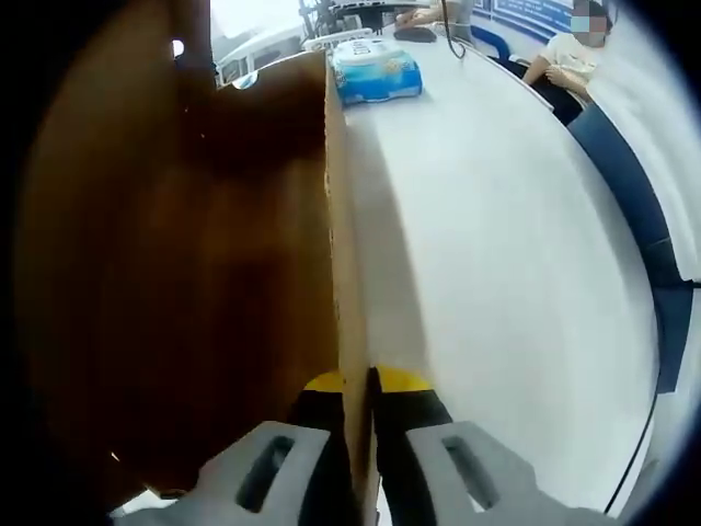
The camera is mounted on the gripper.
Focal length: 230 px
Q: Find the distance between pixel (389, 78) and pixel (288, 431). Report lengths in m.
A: 0.283 m
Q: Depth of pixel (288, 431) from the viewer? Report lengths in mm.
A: 55 mm
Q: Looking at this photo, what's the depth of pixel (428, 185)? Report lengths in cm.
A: 16.2 cm
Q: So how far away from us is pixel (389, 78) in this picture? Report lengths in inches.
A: 7.2 in
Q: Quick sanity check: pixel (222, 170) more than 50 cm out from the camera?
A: Nope
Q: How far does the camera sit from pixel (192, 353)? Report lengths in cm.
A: 13.3 cm
